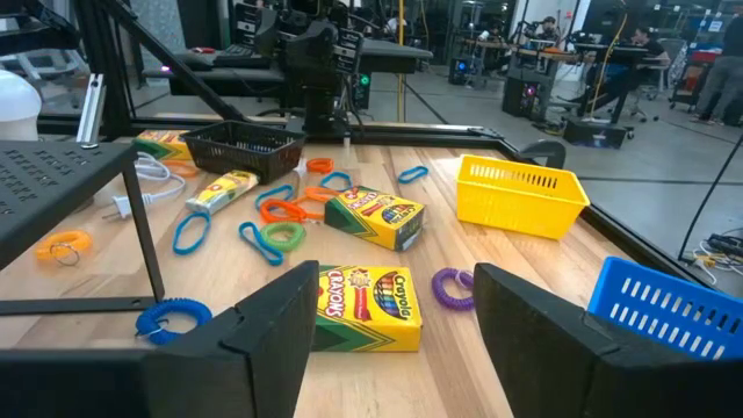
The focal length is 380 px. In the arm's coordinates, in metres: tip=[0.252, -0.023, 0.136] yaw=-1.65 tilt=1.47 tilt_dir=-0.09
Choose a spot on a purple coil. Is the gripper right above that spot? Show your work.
Purple coil: pixel (455, 303)
Going straight down, the gripper lands: below the picture
Error right in the picture ≈ 0.077 m
Error up in the picture ≈ 0.170 m
Picture right, in the arm's axes = (cos(yaw), sin(yaw)) = (cos(-1.65), sin(-1.65)) = (-0.079, -0.997)
Picture up, in the arm's axes = (-sin(yaw), cos(yaw)) = (0.997, -0.079)
Move = error right × picture right + error up × picture up = 0.077 × (-0.079, -0.997) + 0.170 × (0.997, -0.079) = (0.163, -0.090) m
Target = tip + move = (0.252, -0.023) + (0.163, -0.090) = (0.415, -0.113) m
Length of the move = √(0.163² + (-0.090)²) = 0.186 m
Lined up (within 0.02 m)? 0.186 ≥ 0.02, so no
